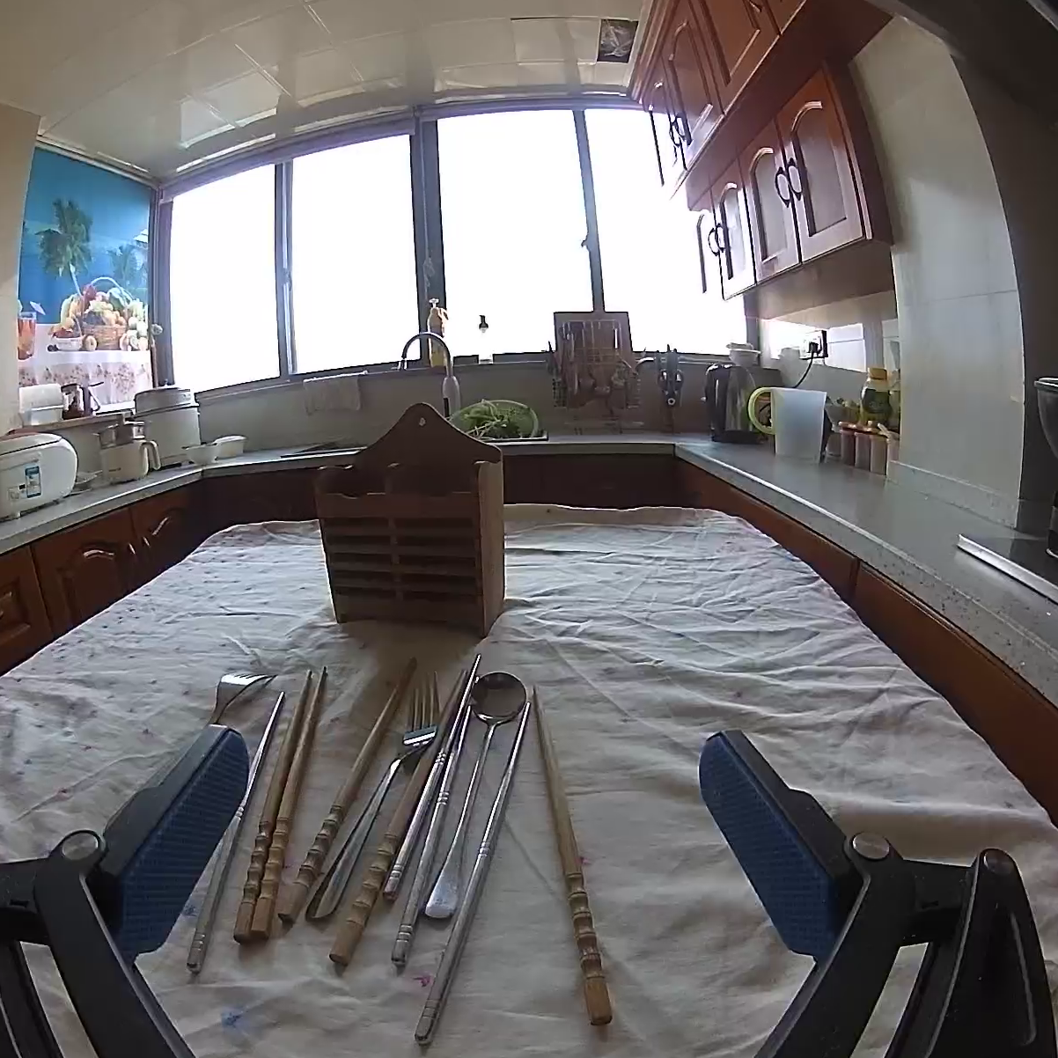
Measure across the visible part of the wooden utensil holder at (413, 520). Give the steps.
Physical span ≈ 18.8 cm
Opposite edges: (408, 408), (410, 621)
Apparent span = √((410 - 408)² + (621 - 408)²) = 213 px
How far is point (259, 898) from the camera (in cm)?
18.8
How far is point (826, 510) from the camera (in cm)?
56.7
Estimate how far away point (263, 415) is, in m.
2.05
